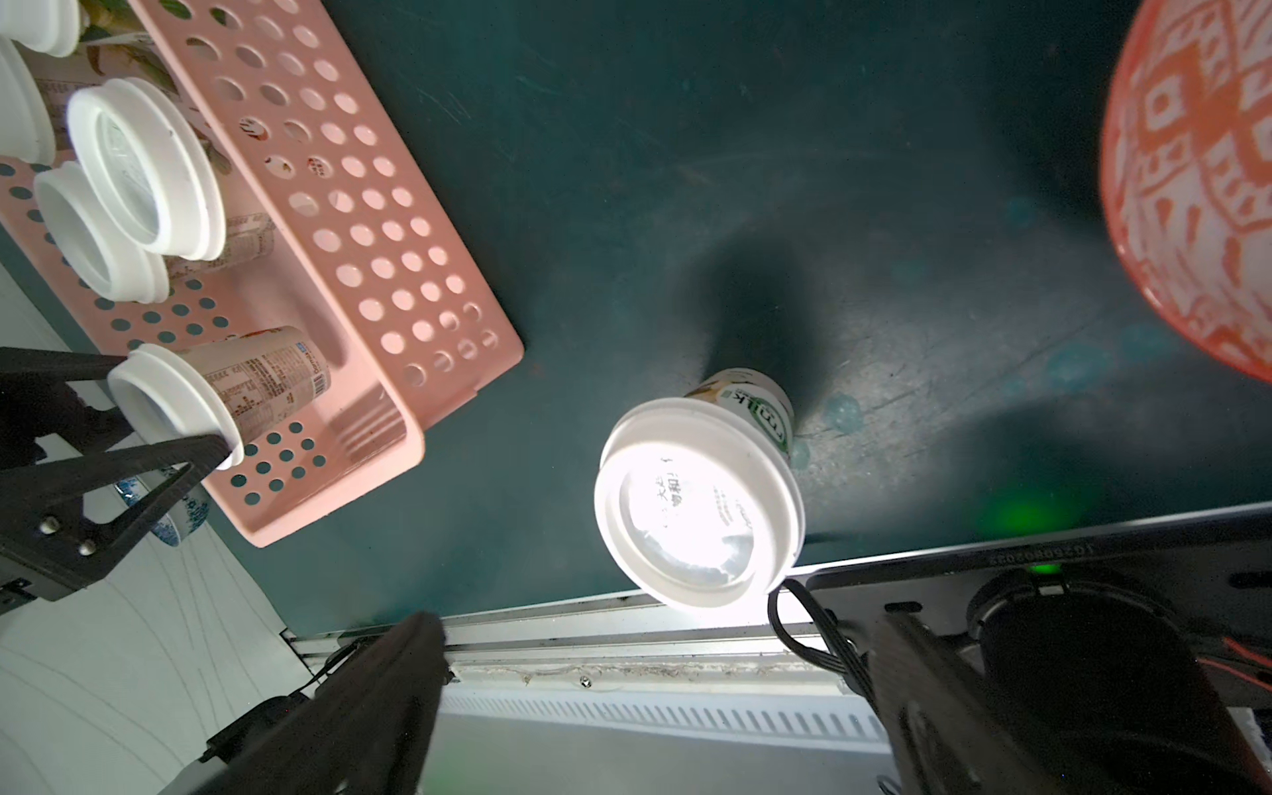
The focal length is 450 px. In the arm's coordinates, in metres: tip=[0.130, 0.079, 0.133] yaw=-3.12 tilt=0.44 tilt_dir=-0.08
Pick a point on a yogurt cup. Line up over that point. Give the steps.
Yogurt cup: at (695, 498)
Going straight down, the gripper lands at: (719, 505)
Offset right in the image ≈ -0.008 m
Offset up in the image ≈ 0.000 m
Image right, in the arm's axes = (cos(yaw), sin(yaw)) = (cos(-3.12), sin(-3.12)) = (-1.000, -0.022)
Image up, in the arm's axes = (-sin(yaw), cos(yaw)) = (0.022, -1.000)
Move = offset right · image right + offset up · image up = -0.008 · (-1.000, -0.022) + 0.000 · (0.022, -1.000) = (0.008, 0.000) m
Goal = tip + move = (0.130, 0.079) + (0.008, 0.000) = (0.138, 0.079) m
Length of the move = √(0.008² + 0.000²) = 0.008 m
Lined up already (within 0.02 m)? 0.008 < 0.02, so yes
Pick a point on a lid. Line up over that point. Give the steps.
Lid: at (121, 271)
Going straight down, the gripper lands at: (719, 505)
Offset right in the image ≈ -0.333 m
Offset up in the image ≈ 0.040 m
Image right, in the arm's axes = (cos(yaw), sin(yaw)) = (cos(-3.12), sin(-3.12)) = (-1.000, -0.022)
Image up, in the arm's axes = (-sin(yaw), cos(yaw)) = (0.022, -1.000)
Move = offset right · image right + offset up · image up = -0.333 · (-1.000, -0.022) + 0.040 · (0.022, -1.000) = (0.334, -0.033) m
Goal = tip + move = (0.130, 0.079) + (0.334, -0.033) = (0.464, 0.046) m
Length of the move = √(0.334² + (-0.033)²) = 0.336 m
Lined up already (within 0.02 m)? 0.336 ≥ 0.02, so no
